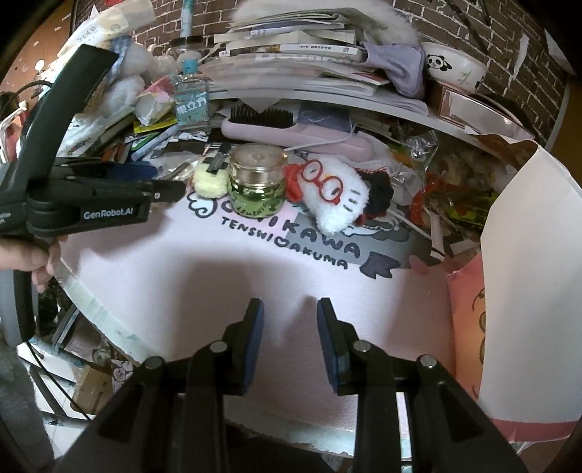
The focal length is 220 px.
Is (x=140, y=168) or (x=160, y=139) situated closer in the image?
(x=140, y=168)

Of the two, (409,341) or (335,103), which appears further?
(335,103)

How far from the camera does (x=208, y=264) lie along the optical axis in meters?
0.145

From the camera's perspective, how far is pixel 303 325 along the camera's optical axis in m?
0.127

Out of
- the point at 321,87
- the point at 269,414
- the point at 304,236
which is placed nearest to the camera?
the point at 269,414

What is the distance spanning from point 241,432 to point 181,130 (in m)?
0.338

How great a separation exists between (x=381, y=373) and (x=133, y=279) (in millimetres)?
158

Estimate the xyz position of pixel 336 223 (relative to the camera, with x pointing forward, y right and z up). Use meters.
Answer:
(0.158, 0.033, 0.017)

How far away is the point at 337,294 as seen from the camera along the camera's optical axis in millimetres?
143

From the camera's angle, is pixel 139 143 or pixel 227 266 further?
pixel 139 143

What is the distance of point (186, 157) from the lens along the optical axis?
226 mm

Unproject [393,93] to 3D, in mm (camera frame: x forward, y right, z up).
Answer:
(230, 142, 211)

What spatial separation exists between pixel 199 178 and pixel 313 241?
109 mm

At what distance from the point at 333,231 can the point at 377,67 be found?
10.29 inches

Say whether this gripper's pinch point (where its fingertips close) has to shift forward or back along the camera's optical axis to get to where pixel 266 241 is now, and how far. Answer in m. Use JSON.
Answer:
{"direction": "forward", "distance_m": 0.035}

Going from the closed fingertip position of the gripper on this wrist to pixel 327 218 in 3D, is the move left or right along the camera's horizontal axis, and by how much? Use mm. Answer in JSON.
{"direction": "right", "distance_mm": 25}

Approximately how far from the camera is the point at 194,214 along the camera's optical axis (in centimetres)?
17.3

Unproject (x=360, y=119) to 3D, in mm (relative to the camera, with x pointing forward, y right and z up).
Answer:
(292, 108, 195)

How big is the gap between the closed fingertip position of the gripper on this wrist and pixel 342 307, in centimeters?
3.3

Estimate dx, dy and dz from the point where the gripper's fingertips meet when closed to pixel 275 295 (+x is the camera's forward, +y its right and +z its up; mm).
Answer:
(8, -10, 5)

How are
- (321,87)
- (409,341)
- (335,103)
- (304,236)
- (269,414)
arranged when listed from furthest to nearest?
(335,103) → (321,87) → (304,236) → (409,341) → (269,414)

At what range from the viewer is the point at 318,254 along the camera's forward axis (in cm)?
16.1

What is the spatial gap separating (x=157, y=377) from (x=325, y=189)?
0.150m

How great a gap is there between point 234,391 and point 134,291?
0.362 feet

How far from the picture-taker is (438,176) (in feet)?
0.820

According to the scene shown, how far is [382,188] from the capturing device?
0.189 metres

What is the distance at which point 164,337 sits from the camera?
11.0 cm
